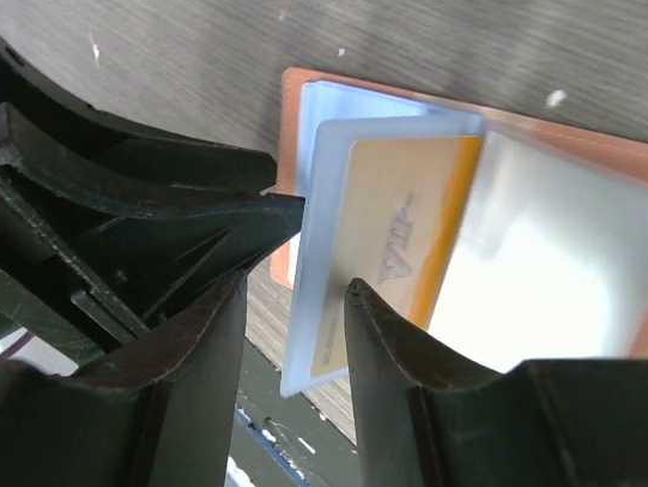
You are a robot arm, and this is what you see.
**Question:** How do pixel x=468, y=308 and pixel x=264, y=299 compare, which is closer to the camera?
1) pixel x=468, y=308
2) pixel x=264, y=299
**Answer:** 1)

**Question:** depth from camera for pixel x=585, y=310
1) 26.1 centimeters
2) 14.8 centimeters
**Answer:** 2)

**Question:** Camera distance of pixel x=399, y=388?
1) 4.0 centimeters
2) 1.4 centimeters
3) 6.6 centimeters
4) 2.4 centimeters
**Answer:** 3)

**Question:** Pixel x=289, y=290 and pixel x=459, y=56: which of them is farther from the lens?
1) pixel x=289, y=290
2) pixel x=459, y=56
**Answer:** 1)

